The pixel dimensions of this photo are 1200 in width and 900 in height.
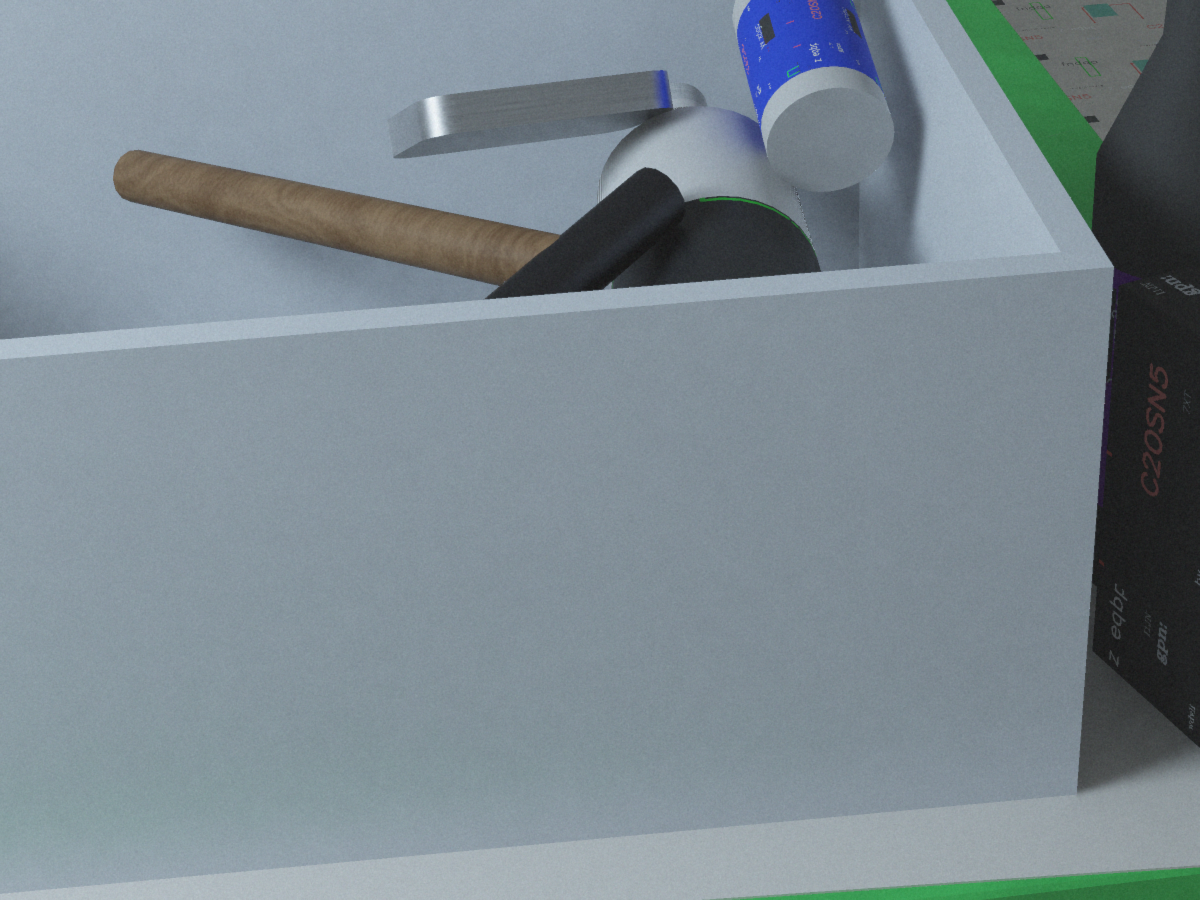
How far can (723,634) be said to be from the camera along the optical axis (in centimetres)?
79.1

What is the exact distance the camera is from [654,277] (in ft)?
2.914

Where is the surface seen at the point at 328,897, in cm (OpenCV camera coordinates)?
(-9.9, 16.3, 81.4)

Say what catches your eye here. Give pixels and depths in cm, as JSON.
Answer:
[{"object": "tray", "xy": [528, 113], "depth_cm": 93.7}]

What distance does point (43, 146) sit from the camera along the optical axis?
1.087m

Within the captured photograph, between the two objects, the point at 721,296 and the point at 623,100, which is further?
the point at 623,100

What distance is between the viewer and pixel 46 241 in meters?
1.112

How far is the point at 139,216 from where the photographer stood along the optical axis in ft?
3.640

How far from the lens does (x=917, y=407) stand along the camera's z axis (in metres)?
0.750

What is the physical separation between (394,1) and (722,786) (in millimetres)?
437

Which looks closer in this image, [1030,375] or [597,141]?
[1030,375]

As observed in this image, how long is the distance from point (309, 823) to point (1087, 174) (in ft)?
2.319

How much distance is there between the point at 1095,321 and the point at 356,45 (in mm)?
462

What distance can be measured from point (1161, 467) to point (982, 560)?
97 mm

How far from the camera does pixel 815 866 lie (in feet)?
2.671

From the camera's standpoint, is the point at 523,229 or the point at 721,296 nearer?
the point at 721,296

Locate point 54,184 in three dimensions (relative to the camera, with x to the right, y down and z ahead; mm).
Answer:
(-267, -130, 1097)

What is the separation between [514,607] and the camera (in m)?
0.778
